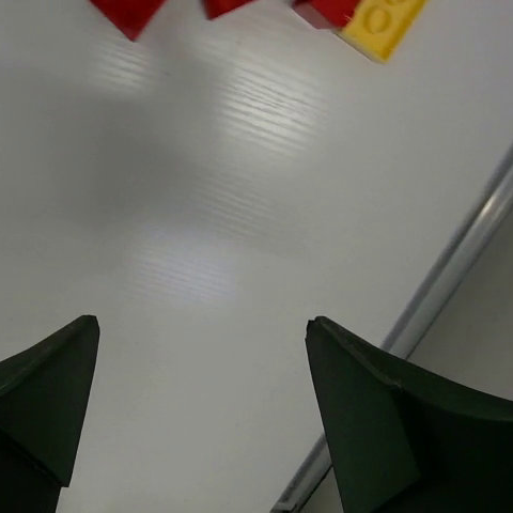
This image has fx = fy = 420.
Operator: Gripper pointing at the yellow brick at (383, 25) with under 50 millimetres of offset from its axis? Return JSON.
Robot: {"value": false}
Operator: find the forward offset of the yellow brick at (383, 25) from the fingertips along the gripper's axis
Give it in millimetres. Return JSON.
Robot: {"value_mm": 158}
